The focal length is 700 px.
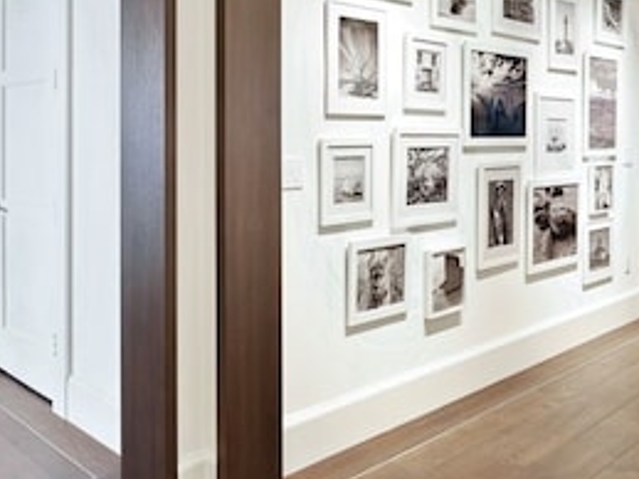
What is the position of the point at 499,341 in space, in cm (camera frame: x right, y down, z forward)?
(92, 52, 412)

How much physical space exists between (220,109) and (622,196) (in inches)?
154

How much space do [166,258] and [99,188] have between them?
76 centimetres

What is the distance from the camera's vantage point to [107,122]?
108 inches

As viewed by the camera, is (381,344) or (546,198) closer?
(381,344)

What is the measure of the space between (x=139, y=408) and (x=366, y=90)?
1.64 m

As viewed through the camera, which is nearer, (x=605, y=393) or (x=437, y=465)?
(x=437, y=465)

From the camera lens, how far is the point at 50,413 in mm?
3271

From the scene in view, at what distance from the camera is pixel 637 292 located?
564cm

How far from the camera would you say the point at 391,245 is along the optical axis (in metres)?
3.32

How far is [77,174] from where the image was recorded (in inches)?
117

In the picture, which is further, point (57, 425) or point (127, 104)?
point (57, 425)

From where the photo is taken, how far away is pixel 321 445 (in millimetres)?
3042

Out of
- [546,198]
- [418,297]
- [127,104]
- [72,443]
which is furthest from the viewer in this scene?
[546,198]

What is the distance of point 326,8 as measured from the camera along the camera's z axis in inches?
113

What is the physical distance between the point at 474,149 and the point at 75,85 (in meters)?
2.11

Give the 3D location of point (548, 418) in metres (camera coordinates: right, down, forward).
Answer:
(1.02, 0.80, 3.68)

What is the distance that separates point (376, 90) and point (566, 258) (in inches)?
83.0

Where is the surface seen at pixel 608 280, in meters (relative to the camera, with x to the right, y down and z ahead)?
(1.88, 0.23, 5.25)

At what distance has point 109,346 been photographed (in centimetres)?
290

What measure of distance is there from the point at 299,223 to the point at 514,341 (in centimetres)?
185

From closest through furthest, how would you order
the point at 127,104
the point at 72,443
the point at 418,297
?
the point at 127,104 < the point at 72,443 < the point at 418,297

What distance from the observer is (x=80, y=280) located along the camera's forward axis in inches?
120
